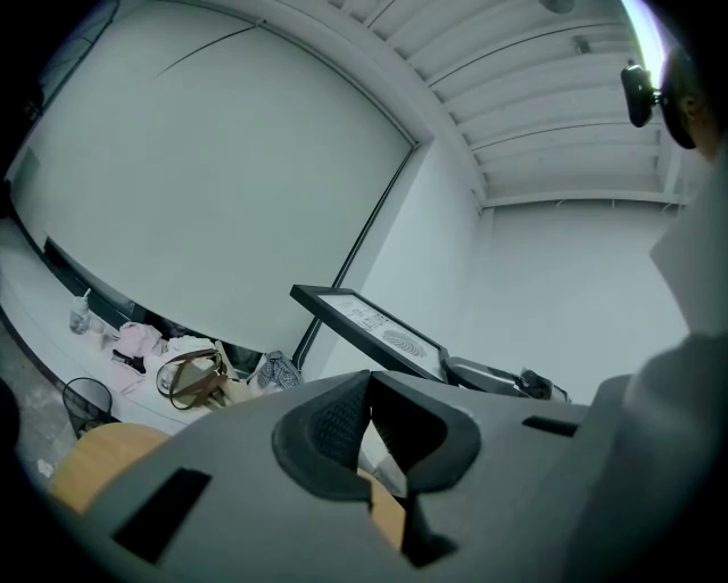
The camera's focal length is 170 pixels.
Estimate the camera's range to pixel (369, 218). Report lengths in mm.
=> ~1124 mm.
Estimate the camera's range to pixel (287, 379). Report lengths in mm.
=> ~715 mm.
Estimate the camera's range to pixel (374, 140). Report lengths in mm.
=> ~1061 mm.
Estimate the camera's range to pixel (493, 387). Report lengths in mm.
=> ~134 mm.
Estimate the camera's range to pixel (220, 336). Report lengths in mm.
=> ~720 mm.
